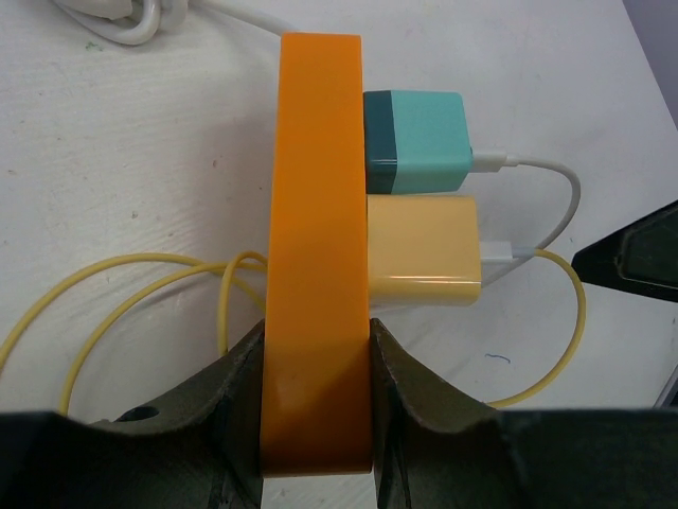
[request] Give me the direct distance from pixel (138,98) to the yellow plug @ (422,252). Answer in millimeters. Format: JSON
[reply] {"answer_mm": 143}
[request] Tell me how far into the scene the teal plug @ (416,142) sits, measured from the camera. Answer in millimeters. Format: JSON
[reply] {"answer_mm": 170}
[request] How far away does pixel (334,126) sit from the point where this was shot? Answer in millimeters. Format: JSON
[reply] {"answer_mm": 143}
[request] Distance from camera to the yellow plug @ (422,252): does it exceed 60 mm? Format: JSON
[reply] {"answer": true}
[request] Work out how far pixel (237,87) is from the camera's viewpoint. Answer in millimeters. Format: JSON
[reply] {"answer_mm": 210}
